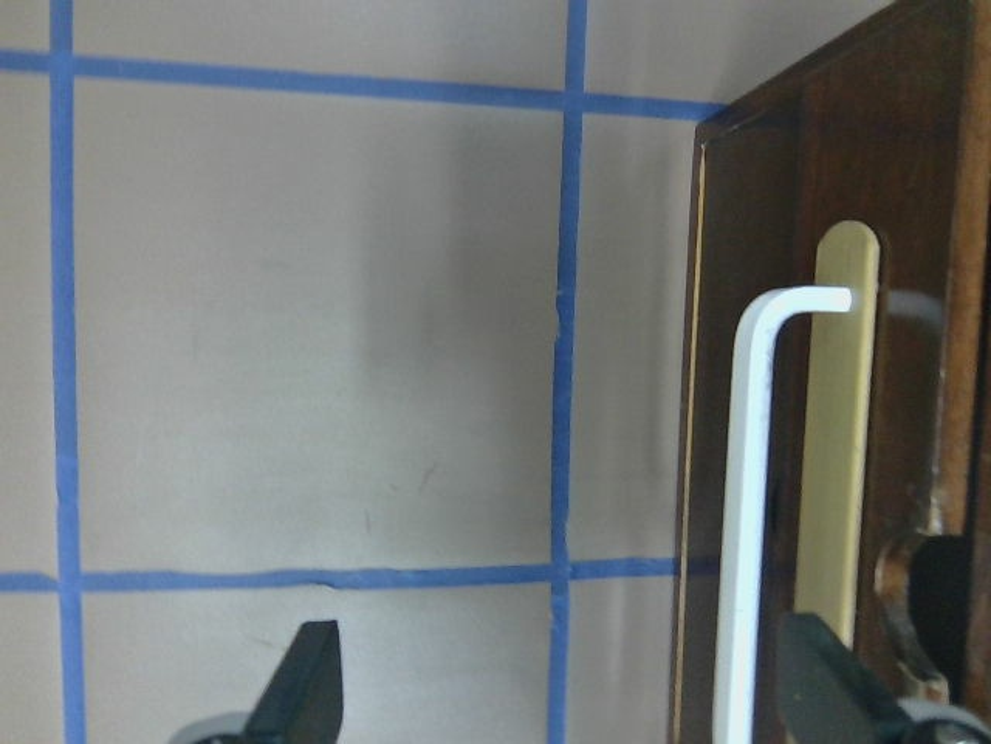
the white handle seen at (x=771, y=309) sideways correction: right 2.9 inches
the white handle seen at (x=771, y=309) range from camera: 9.1 inches
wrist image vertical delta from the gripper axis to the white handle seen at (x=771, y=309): up 2.8 inches
